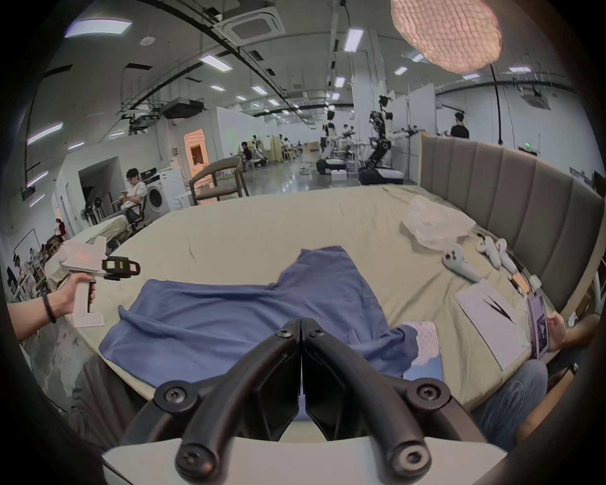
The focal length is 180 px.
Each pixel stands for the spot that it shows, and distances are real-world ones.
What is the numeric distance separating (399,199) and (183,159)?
28.811ft

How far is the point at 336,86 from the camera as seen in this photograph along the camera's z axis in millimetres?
5305

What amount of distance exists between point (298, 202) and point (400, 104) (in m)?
3.639

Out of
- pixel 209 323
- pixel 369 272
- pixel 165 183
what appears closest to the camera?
pixel 209 323

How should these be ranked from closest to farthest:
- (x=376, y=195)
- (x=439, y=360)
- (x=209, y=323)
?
(x=439, y=360)
(x=209, y=323)
(x=376, y=195)

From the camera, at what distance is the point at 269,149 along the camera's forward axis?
6.861 metres

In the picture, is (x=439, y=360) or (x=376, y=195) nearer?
(x=439, y=360)

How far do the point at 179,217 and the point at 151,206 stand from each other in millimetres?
2410

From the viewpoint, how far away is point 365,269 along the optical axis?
1.375 feet

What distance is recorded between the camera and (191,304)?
1.199ft

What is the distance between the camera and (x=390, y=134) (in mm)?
2030

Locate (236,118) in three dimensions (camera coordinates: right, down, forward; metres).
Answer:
(-3.023, -5.625, 6.495)

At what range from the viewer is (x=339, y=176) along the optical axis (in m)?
3.362

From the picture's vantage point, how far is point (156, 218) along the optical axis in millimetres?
2543

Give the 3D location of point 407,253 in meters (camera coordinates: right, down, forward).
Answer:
(0.292, 0.028, 0.451)

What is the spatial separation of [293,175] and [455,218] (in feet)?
14.689

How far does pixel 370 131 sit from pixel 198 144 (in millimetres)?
6865

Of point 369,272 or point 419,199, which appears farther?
point 419,199

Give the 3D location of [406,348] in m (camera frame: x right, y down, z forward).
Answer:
(0.170, 0.174, 0.231)

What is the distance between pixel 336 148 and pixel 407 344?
4.545 m

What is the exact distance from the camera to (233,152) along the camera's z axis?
6.750m

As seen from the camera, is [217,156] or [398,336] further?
[217,156]

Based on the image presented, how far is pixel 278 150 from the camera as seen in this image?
22.590ft
